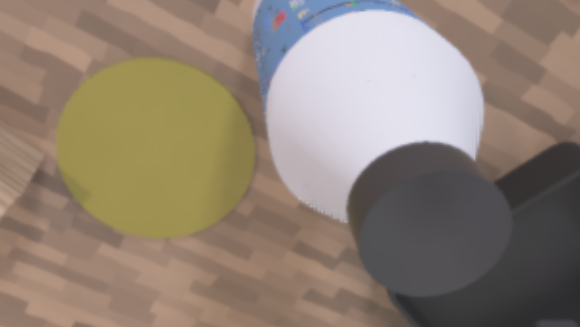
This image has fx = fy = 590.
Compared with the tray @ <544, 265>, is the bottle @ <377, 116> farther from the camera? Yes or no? no
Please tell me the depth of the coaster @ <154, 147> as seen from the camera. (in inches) The camera is 11.1 in from the coaster @ <154, 147>.
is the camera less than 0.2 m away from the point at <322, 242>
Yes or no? no
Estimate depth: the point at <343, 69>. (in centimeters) Close to 14.6 cm.
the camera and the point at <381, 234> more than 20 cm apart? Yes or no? no
